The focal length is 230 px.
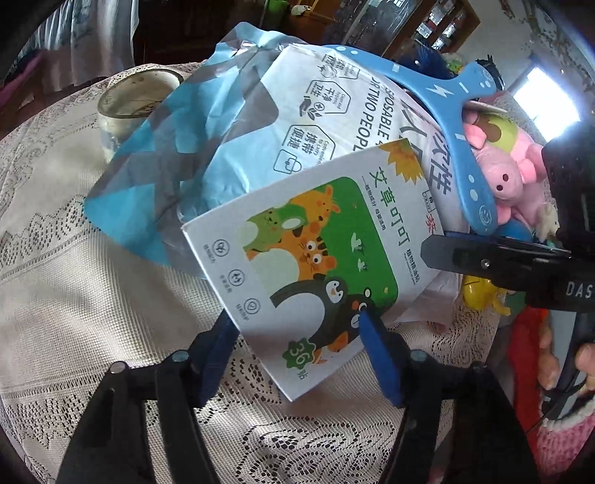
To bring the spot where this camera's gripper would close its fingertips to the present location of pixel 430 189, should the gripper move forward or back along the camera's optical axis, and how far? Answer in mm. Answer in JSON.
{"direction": "forward", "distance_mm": 22}

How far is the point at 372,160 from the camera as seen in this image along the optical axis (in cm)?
12.5

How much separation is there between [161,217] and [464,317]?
0.281 metres

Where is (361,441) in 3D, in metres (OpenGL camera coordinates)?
(0.041, -0.121, -0.106)

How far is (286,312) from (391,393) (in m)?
0.058

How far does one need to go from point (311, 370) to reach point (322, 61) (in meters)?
0.221

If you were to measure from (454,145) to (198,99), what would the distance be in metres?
0.209

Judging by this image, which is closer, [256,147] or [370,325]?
[370,325]

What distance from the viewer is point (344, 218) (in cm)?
11.5

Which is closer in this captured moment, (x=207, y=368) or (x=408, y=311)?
(x=207, y=368)

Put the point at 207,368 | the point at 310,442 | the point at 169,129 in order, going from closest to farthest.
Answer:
the point at 207,368
the point at 310,442
the point at 169,129

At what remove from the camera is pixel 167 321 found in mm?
103

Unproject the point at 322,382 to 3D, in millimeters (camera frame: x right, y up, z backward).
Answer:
(14, -75, -118)

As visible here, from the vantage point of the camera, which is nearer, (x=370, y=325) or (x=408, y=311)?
(x=370, y=325)

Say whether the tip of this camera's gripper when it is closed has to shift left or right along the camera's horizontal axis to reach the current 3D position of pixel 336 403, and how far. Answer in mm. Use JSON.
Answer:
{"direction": "right", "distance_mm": 23}

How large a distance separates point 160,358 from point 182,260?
0.185 feet

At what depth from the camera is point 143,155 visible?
0.106m

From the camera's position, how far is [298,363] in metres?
0.105

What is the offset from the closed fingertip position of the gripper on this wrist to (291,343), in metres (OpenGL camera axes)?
(-0.003, -0.009, 0.027)

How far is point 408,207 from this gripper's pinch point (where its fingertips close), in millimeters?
96

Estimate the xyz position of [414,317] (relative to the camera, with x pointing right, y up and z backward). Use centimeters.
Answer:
(8.8, -4.9, -15.2)

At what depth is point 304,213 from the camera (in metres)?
0.107

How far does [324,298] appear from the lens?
0.360 ft

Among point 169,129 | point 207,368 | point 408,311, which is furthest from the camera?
point 408,311

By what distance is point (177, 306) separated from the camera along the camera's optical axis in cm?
10.9

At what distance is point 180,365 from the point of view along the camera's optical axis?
6.8 cm
